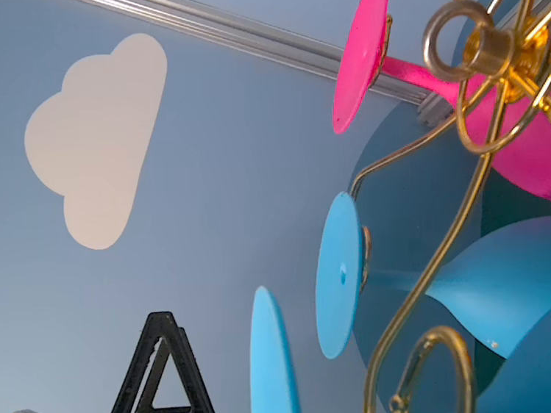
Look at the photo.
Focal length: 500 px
less depth (point [21, 383] vs point [157, 57]) - Point [21, 383]
closer: point [99, 197] or point [273, 63] - Point [99, 197]
depth reading for point [276, 269] - 713 millimetres
spatial distance point [54, 101] to point [273, 63] - 322 millimetres
distance from camera to point [43, 101] - 712 millimetres
